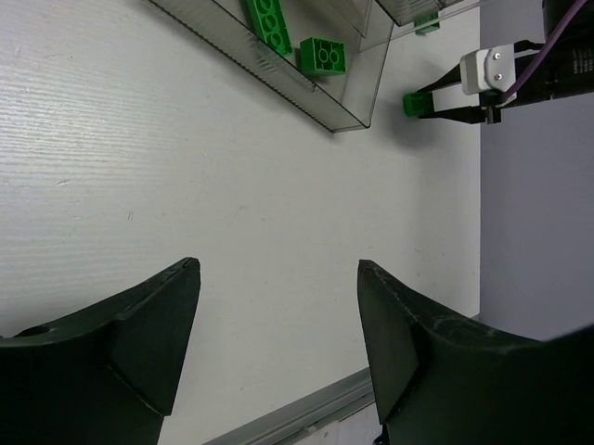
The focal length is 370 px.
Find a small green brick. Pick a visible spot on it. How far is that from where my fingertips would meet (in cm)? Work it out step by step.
Where the fingertips would meet: at (276, 267), depth ≈ 14.9 cm
Small green brick: at (418, 102), depth ≈ 51.1 cm
Forward = object depth − fingertip depth = 51.1 − 14.9 = 36.2 cm
Right of the fingertips ≈ 18.6 cm
Down from the fingertips ≈ -19.1 cm
Straight-line distance = √(forward² + right² + down²) = √(36.2² + 18.6² + (-19.1)²) = 45.0 cm
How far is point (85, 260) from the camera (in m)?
0.255
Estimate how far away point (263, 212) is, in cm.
35.5
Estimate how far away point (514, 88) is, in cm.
39.9
